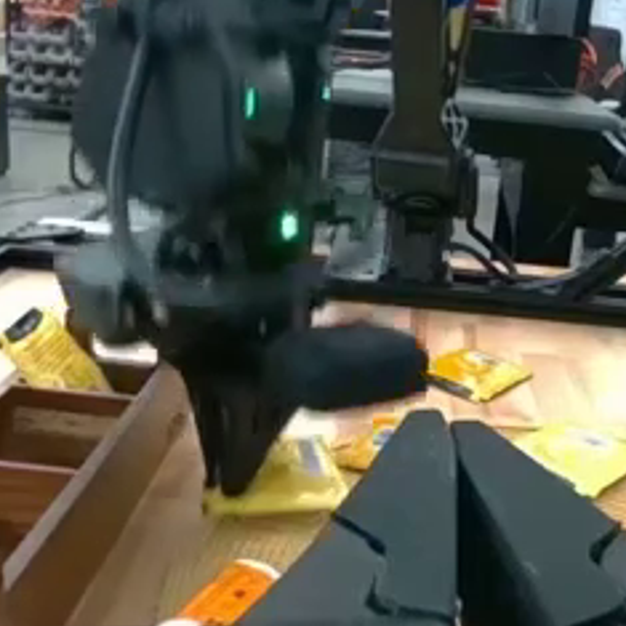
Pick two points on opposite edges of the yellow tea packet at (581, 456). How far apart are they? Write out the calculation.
Physical span ≈ 6.3 cm
Edge pixels: (532, 432), (621, 476)
Span in the image = √((621 − 532)² + (476 − 432)²) = 99 px
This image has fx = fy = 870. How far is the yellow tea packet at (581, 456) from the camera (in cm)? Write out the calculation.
Distance = focal length × physical span / span in the image = 870 × 6.3 / 99 = 55.4 cm
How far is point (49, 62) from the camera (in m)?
4.155
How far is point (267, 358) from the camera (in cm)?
40.2
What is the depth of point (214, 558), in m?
0.426
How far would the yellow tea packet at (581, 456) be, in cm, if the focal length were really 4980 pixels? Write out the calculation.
Distance = focal length × physical span / span in the image = 4980 × 6.3 / 99 = 316.9 cm
